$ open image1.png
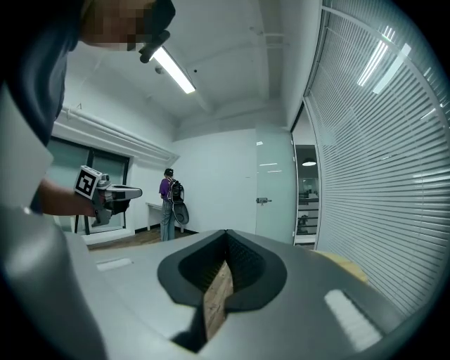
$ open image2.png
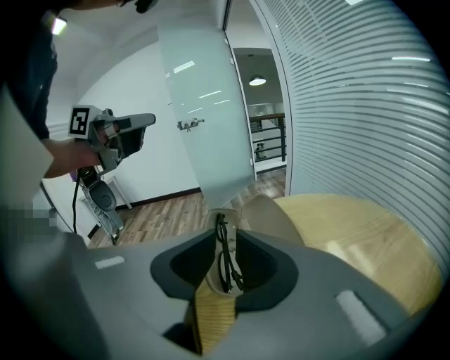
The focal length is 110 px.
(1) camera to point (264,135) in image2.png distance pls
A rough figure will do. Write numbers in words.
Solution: six feet
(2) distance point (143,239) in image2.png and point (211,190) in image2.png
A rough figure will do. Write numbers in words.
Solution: four feet
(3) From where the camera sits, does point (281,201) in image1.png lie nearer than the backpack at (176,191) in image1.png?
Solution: yes
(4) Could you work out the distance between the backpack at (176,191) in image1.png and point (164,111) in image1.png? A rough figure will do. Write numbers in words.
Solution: eight feet
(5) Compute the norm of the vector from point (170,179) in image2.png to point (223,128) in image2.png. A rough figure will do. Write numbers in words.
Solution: four feet
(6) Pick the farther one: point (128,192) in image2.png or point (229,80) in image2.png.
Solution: point (128,192) in image2.png
